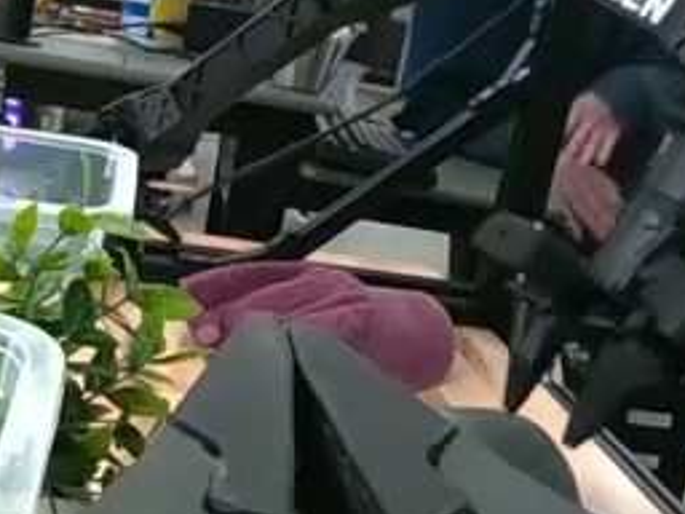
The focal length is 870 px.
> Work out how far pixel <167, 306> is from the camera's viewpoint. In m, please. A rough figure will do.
Pixel <167, 306> sits about 0.35 m away.
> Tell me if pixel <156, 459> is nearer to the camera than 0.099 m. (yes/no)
yes
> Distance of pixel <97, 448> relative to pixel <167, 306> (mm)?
63 mm or so.
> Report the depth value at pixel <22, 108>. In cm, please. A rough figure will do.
I'd say 117 cm.
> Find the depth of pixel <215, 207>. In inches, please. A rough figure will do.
About 48 in from the camera.
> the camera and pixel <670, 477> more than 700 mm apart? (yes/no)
yes
